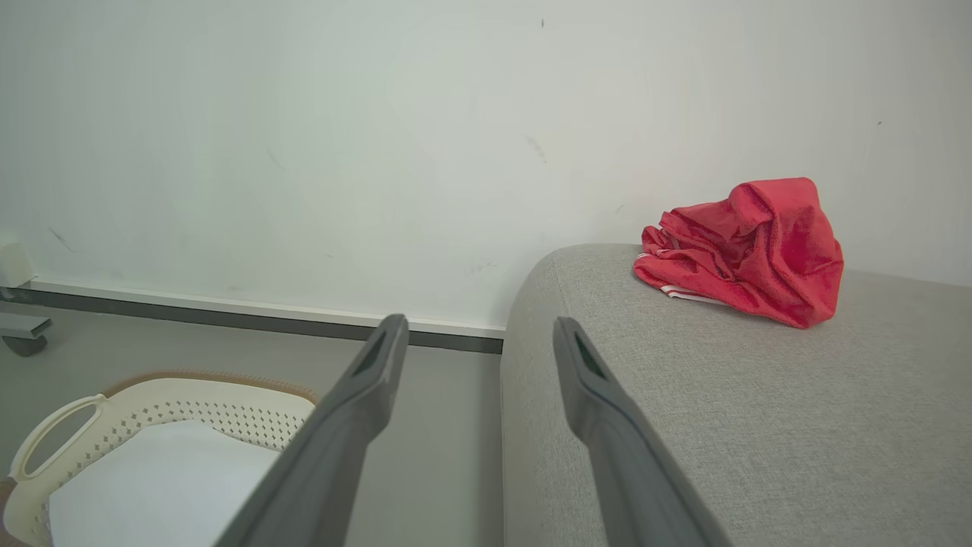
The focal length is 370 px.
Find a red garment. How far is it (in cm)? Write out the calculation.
Location: (744, 251)
Endpoints: (730, 305), (761, 181)
Size in the image = √((761 - 730)² + (305 - 181)²) = 128 px
Real size ≈ 11.2 cm
Distance = focal length × real size / size in the image = 370 × 11.2 / 128 = 32.4 cm
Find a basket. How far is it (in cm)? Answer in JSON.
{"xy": [254, 409], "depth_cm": 50.6}
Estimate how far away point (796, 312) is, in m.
0.323
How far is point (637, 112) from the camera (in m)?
0.552
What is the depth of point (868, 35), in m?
0.479
